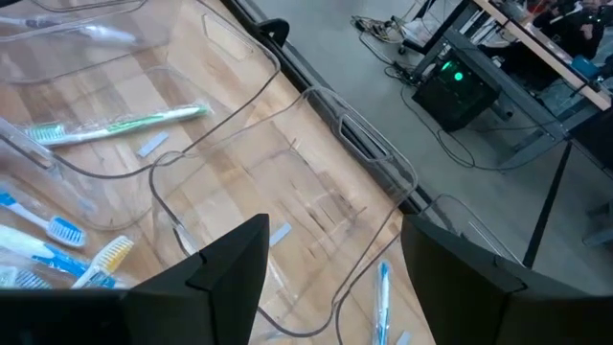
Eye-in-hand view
To face the blue-and-white toothbrush at (62, 230) head-on, the hand should translate 21.0 centimeters left and 7.7 centimeters down.
Only counting the approach direction, the blue-and-white toothbrush at (62, 230) is forward of the fingertip plane by 12.5 centimeters.
